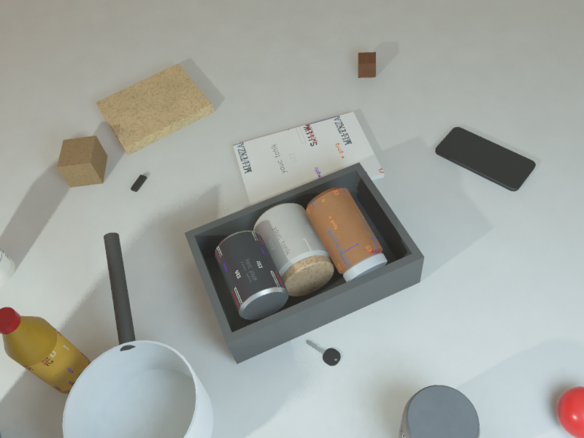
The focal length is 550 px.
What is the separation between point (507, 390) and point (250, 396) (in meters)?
0.347

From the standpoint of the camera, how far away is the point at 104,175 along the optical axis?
1030 mm

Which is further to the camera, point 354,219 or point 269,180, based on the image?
point 269,180

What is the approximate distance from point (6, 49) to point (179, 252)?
2.539 ft

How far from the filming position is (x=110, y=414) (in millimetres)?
765

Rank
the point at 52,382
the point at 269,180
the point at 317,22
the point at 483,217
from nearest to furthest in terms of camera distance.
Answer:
the point at 52,382
the point at 483,217
the point at 269,180
the point at 317,22

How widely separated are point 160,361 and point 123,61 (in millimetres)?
739

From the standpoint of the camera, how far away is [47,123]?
1135 millimetres

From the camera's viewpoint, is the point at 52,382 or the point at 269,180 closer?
the point at 52,382

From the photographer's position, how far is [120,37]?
50.39 inches

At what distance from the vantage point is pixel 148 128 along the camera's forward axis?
41.86 inches

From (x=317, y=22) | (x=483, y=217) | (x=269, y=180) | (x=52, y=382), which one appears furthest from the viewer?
(x=317, y=22)

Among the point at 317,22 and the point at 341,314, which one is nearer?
the point at 341,314

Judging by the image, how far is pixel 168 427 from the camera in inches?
29.37

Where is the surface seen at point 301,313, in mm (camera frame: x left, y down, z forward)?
(-14, 130, 753)

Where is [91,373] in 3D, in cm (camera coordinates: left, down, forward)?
(26.3, 20.3, 72.0)

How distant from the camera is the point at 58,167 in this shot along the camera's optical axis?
0.977m

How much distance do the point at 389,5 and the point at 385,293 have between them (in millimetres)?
736

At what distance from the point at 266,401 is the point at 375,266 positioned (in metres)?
0.240

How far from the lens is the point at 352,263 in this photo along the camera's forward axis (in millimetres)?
762

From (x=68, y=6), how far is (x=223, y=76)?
0.522 metres

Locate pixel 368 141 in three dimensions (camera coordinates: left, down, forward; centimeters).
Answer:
(-13.9, -14.0, 99.7)

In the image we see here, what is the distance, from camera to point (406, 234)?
0.799 meters
